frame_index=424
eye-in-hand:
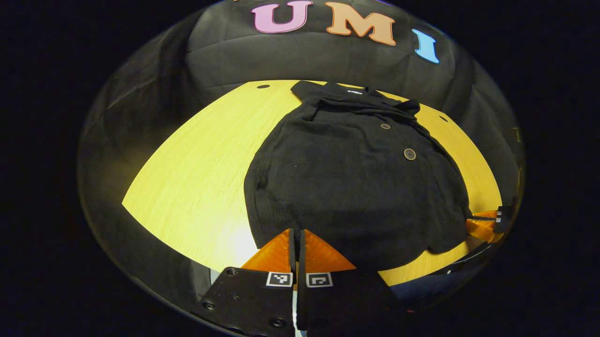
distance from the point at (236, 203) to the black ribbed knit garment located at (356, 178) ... 146 mm.
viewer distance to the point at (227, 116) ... 313 mm.
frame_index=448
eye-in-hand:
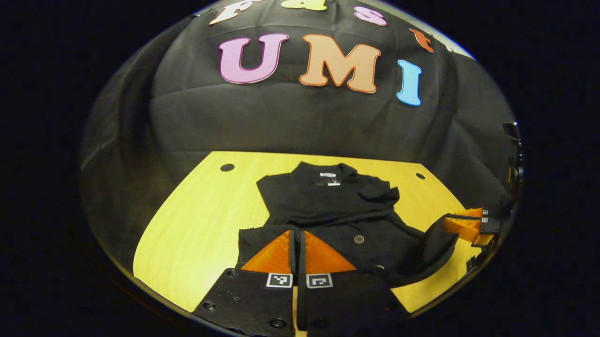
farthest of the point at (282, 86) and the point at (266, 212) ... The point at (282, 86).
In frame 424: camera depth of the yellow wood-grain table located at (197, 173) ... 187 mm.
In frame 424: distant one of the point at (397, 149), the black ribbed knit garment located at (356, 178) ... The point at (397, 149).
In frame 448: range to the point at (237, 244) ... 226 mm.
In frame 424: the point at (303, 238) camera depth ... 112 mm.
